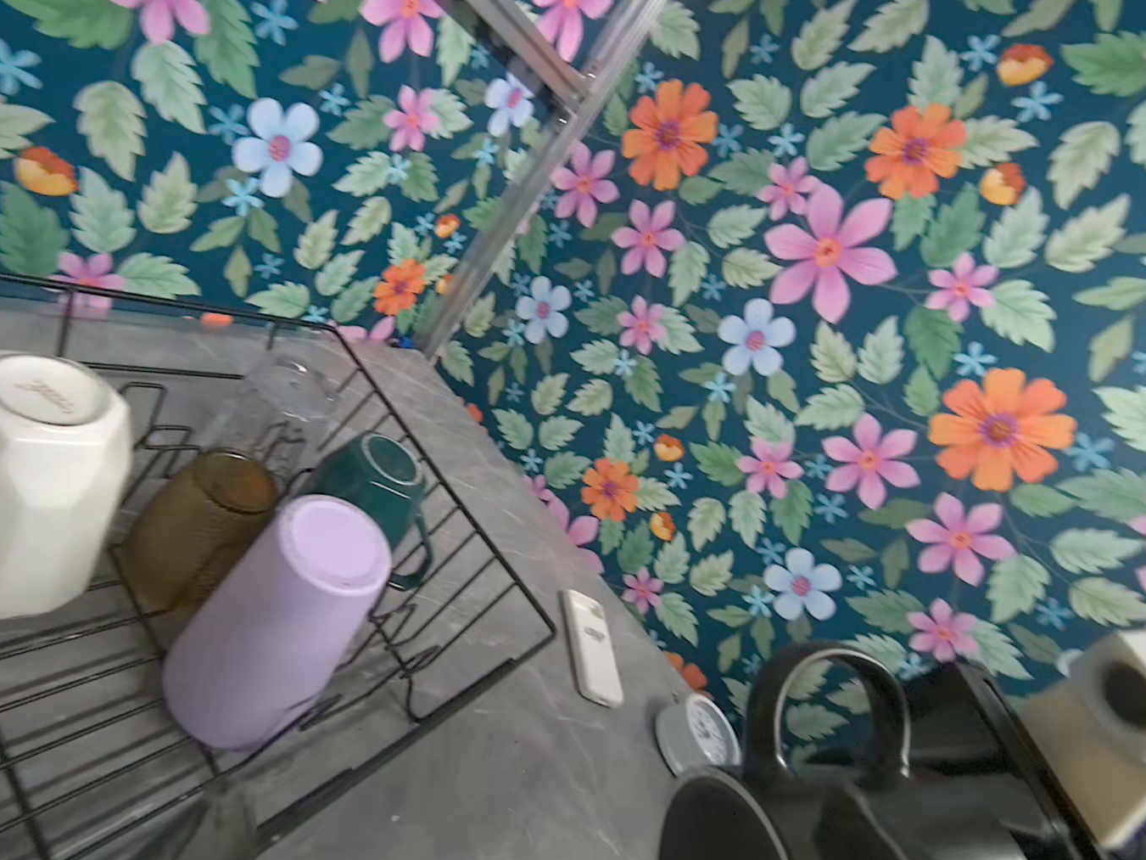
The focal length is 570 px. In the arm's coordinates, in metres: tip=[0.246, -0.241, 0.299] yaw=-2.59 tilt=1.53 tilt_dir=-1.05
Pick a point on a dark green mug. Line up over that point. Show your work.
Dark green mug: at (368, 473)
Where the gripper would land: below the image
Gap right in the image ≈ -0.036 m
Gap up in the image ≈ 0.275 m
Image right, in the arm's axes = (cos(yaw), sin(yaw)) = (cos(-2.59), sin(-2.59)) = (-0.852, -0.524)
Image up, in the arm's axes = (-sin(yaw), cos(yaw)) = (0.524, -0.852)
Move = gap right × image right + gap up × image up = -0.036 × (-0.852, -0.524) + 0.275 × (0.524, -0.852) = (0.175, -0.215) m
Target = tip + move = (0.246, -0.241) + (0.175, -0.215) = (0.421, -0.456) m
Distance to move = √(0.175² + (-0.215)²) = 0.277 m
Lined up before the move (within 0.02 m)? 0.277 ≥ 0.02, so no
